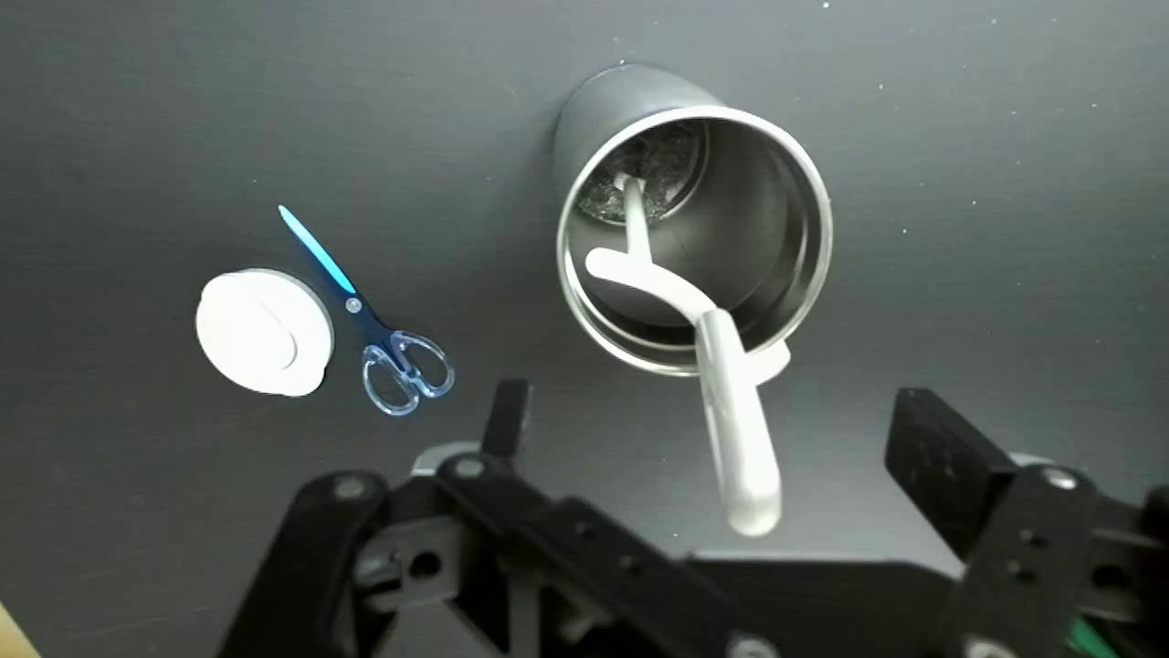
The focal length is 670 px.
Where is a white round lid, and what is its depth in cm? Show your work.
Location: (261, 316)
Opposite edges: (196, 322), (333, 339)
Size in the image = sqrt((333 - 196)^2 + (339 - 322)^2) = 138 px
Physical size ≈ 8.8 cm
Distance from the camera = focal length * physical size / size in the image = 670 * 8.8 / 138 = 42.7 cm
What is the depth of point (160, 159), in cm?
41.1
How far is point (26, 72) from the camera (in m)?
0.390
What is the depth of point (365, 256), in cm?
43.8
